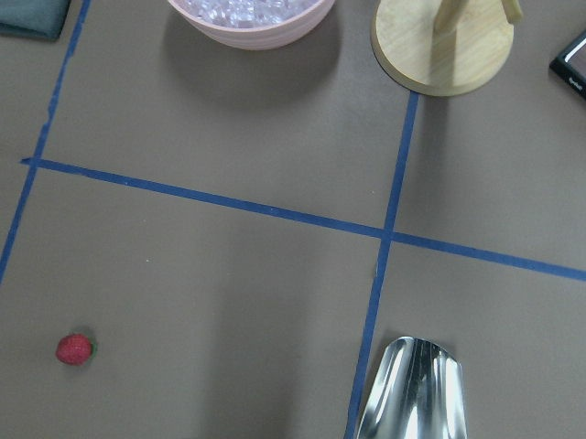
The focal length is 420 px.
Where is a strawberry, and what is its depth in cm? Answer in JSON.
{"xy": [74, 348], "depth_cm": 41.9}
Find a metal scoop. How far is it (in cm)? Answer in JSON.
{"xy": [412, 389], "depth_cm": 39.3}
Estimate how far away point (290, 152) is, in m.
0.459
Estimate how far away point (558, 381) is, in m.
0.402
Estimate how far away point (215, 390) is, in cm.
42.6
